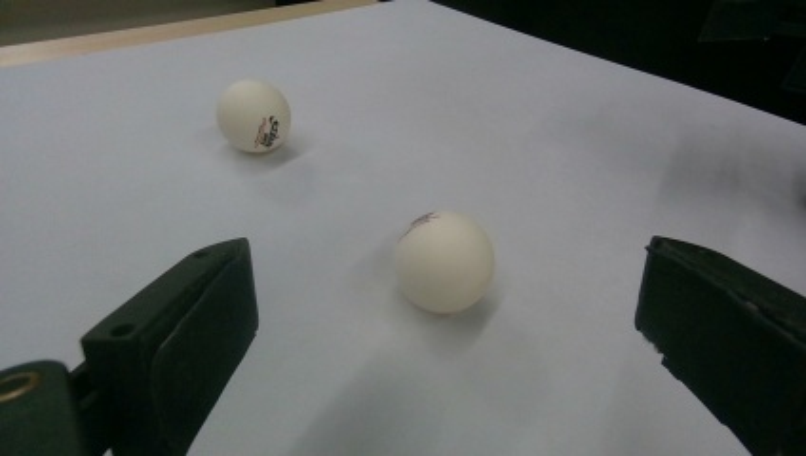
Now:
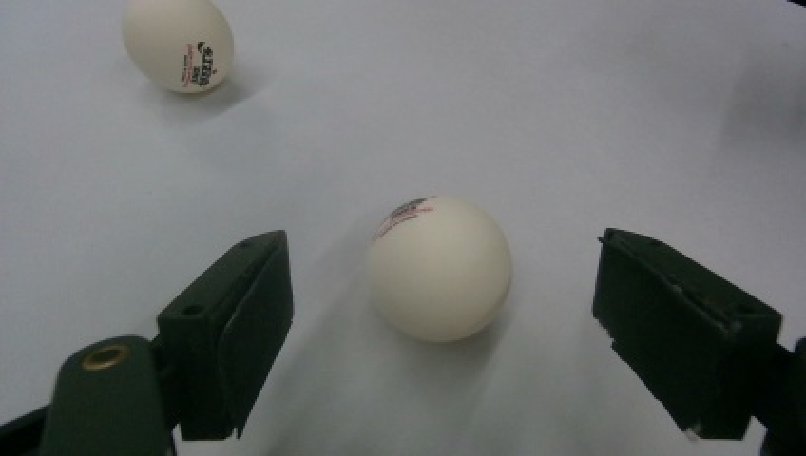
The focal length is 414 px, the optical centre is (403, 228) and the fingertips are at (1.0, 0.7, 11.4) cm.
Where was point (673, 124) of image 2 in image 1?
[623, 180]
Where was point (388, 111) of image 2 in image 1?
[405, 167]
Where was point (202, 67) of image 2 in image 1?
[270, 133]
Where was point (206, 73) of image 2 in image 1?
[271, 137]
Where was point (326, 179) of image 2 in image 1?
[358, 212]
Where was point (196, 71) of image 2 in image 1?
[266, 136]
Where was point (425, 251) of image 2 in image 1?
[434, 242]
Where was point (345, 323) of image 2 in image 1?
[373, 309]
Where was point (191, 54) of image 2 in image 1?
[264, 124]
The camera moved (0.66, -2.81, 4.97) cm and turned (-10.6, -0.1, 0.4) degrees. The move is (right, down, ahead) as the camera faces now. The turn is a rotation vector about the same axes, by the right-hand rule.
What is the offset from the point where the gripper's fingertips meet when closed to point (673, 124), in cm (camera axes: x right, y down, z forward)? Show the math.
Same point in image 1: (623, 180)
Lens distortion: small
With the camera's turn undone = (623, 180) rotated by (10.6, 0.1, -0.4) degrees = (632, 98)
Shift in x = 632 − 673 = -41 px
Pixels from centre = 632 − 403 = 229 px
Depth = (focal length × move right − pixels from centre × move ahead) / shift = (414 × 0.66 − 229 × 4.97) / (-41) = (273.24 − 1138.13) / (-41) = -864.89 / (-41) = 21.1 cm
Right of the camera ≈ 13.9 cm
Down from the camera ≈ -5.4 cm
From the fingertips = (right, down, depth) − fingertips = (13.9, -5.4, 21.1) − (1.0, 0.7, 11.4) = (12.9, -6.1, 9.7) cm
If I closed now, would that point be between the fingertips? no
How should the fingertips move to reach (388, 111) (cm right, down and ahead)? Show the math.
Same point in image 1: (405, 167)
Lens distortion: small
With the camera's turn undone = (405, 167) rotated by (10.6, 0.1, -0.4) degrees = (405, 86)
Shift in y = 86 − 111 = -25 px
Pixels from centre = 86 − 228 = -142 px
Depth = (focal length × move down − pixels from centre × move ahead) / shift = (414 × (-2.81) − (-142) × 4.97) / (-25) = (-1163.34 − (-705.74)) / (-25) = -457.6 / (-25) = 18.3 cm
Right of the camera = (x − centre x) × depth / focal length = (388 − 403) × 18.3 / 414 = -0.7 cm
Down from the camera = (y − centre y) × depth / focal length = (111 − 228) × 18.3 / 414 = -5.2 cm
From the fingertips = (right, down, depth) − fingertips = (-0.7, -5.2, 18.3) − (1.0, 0.7, 11.4) = (-1.7, -5.9, 6.9) cm
If I closed now, would that point be between the fingertips? no
